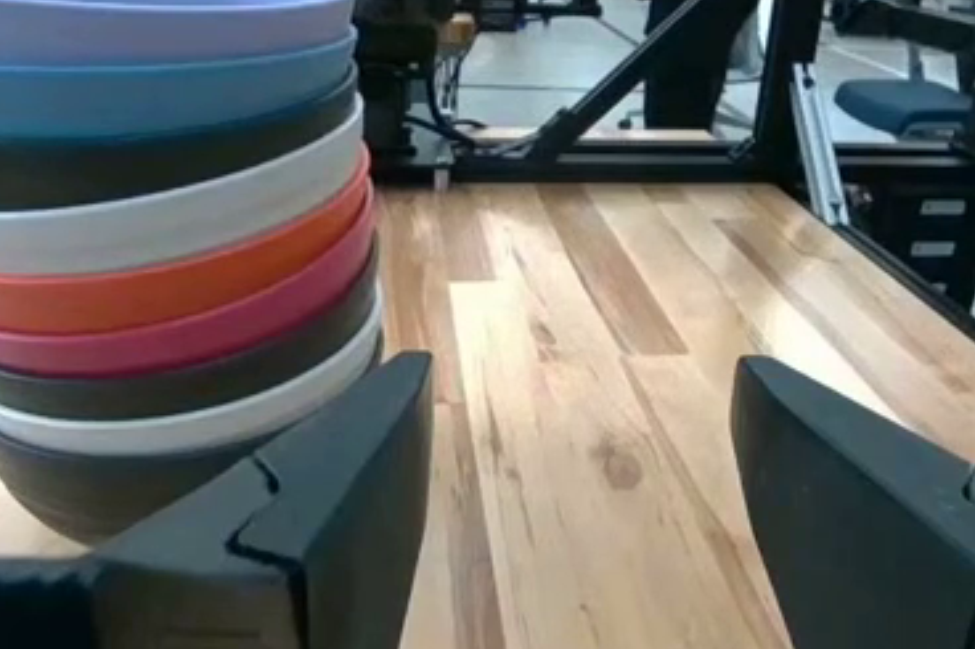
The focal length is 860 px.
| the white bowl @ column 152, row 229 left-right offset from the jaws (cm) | left 11 |
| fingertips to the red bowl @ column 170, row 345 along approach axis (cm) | 13 |
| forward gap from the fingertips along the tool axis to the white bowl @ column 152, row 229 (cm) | 12 |
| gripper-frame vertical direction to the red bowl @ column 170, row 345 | down |
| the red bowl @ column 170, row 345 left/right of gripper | left |
